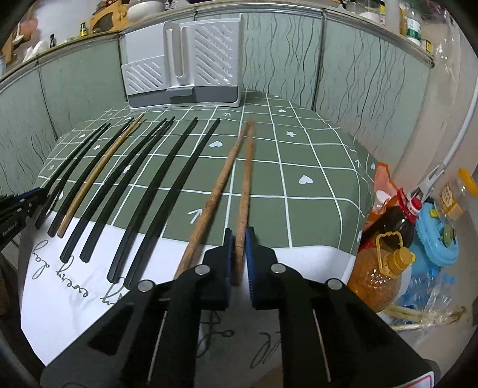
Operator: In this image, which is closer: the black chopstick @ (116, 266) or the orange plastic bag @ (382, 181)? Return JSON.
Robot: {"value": "black chopstick"}
